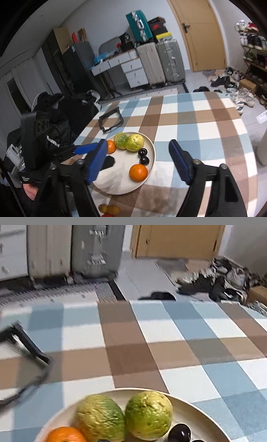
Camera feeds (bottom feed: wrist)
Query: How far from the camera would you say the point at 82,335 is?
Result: It's roughly 38.7 cm from the lens.
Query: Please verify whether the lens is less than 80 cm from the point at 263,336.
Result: Yep
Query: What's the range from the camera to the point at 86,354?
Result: Estimated at 34.7 cm.
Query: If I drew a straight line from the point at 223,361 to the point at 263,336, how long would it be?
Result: approx 14.2 cm
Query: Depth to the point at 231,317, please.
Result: Somewhere near 47.7 cm.
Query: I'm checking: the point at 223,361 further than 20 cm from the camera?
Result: Yep
